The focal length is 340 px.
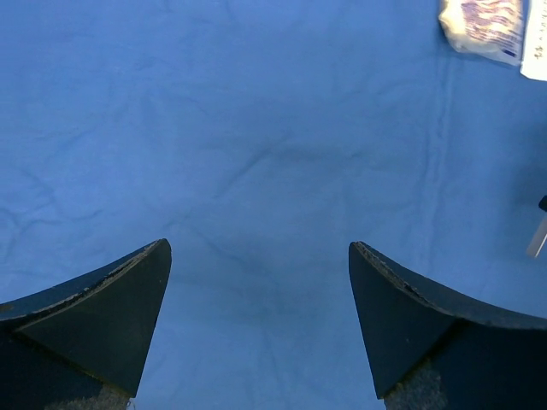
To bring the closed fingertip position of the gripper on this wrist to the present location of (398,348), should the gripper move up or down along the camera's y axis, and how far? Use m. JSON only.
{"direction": "down", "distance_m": 0.022}

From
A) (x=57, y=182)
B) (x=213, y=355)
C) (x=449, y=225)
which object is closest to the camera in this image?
(x=57, y=182)

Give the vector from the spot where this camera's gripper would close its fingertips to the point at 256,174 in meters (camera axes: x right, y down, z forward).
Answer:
(-0.009, -0.049, 0.168)

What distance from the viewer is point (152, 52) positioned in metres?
0.30

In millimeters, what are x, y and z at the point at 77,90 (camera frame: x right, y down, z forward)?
(-168, -103, 288)

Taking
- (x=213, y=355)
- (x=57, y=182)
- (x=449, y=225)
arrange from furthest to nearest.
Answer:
(x=449, y=225), (x=213, y=355), (x=57, y=182)

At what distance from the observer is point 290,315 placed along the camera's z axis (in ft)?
1.08

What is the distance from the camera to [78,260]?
0.30 meters

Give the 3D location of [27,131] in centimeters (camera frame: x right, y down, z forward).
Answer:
(-20.8, -6.6, 28.3)

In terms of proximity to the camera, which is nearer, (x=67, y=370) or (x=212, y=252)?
(x=67, y=370)

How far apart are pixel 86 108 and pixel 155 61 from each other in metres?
0.07

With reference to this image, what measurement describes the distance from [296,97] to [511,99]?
23.9cm

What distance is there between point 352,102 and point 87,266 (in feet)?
0.96

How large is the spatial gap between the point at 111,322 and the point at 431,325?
0.276 ft

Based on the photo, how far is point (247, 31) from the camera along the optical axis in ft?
1.02

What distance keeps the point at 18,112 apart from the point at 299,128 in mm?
245

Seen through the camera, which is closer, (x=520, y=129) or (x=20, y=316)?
(x=20, y=316)

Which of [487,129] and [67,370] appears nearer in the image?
[67,370]

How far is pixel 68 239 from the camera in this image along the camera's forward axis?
0.963ft

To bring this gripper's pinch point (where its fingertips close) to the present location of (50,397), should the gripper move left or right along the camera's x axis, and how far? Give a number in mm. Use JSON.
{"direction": "left", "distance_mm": 43}

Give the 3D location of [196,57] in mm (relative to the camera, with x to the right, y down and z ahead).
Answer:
(-69, -137, 303)

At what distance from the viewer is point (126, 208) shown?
0.30m

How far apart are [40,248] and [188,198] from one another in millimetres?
134

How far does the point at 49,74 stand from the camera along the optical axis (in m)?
0.28

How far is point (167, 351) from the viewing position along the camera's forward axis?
1.023 feet

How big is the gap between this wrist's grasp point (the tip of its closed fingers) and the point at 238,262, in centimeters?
17.5

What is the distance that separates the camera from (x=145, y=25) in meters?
0.29
